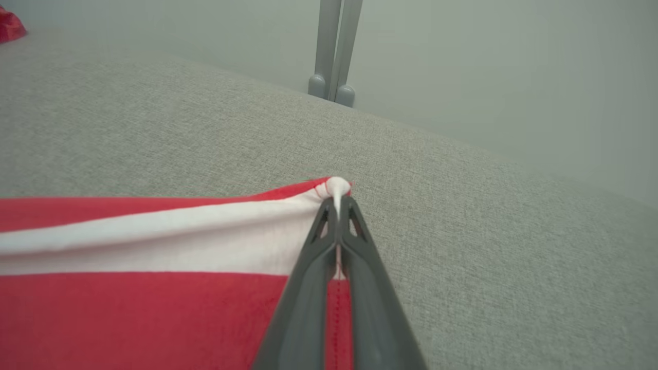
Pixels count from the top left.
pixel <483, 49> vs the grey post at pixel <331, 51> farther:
the grey post at pixel <331, 51>
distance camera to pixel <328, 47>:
50.8 centimetres
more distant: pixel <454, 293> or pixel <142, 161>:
pixel <142, 161>
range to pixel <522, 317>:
14.1 centimetres
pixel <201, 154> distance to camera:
17.9 centimetres
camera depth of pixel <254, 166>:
18.0 centimetres
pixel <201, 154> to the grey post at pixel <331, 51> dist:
42.8 centimetres
